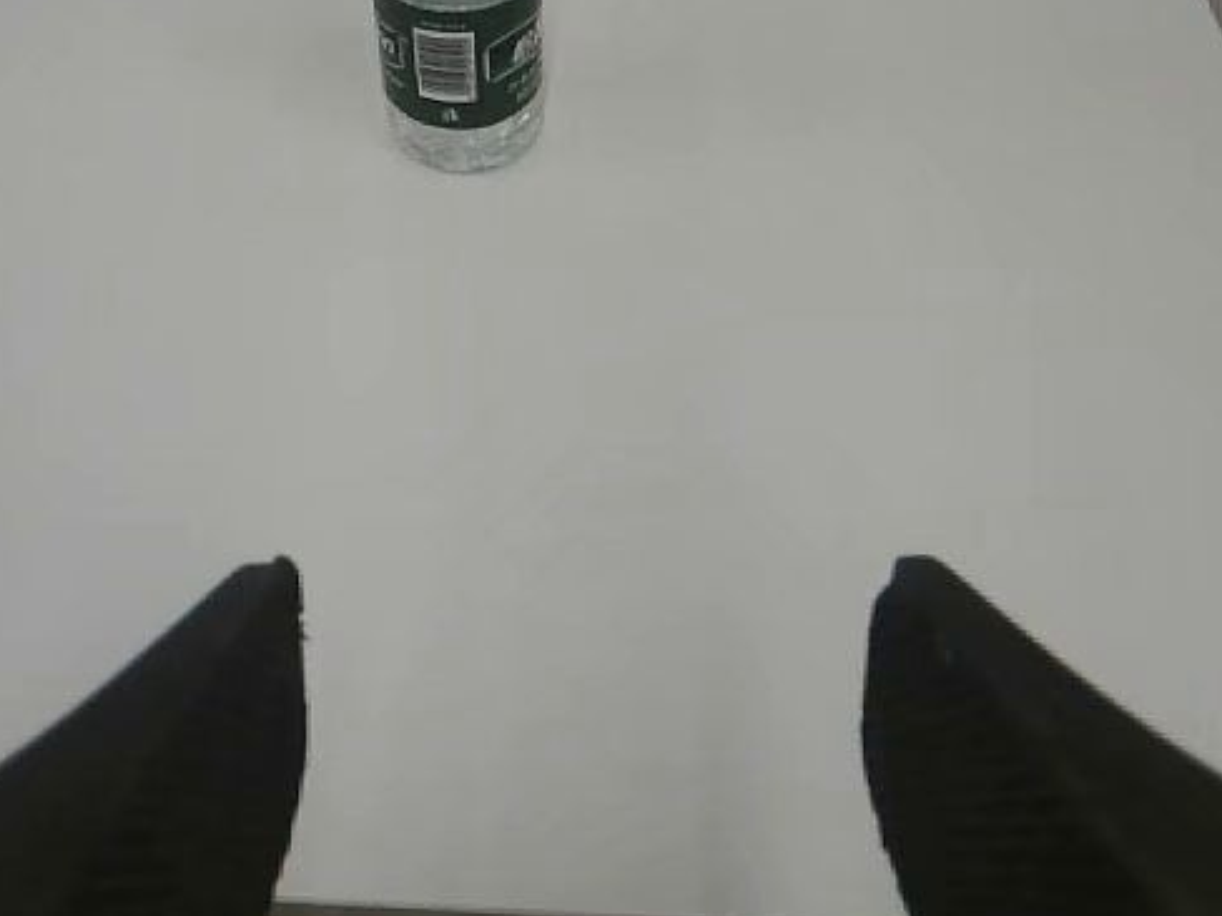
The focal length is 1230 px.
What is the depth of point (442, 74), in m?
0.435
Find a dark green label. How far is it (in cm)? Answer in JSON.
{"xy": [460, 63], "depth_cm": 43.0}
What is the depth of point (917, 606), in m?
0.102
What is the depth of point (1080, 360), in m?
0.432
